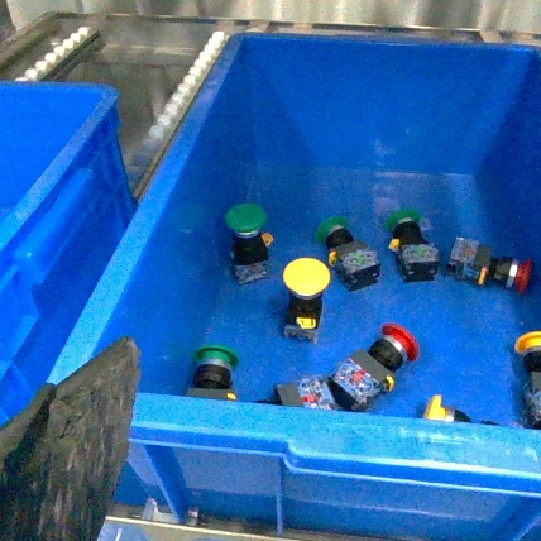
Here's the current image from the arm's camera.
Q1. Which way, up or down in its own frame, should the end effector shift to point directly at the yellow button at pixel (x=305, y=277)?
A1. down

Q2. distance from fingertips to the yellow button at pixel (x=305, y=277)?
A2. 33 centimeters

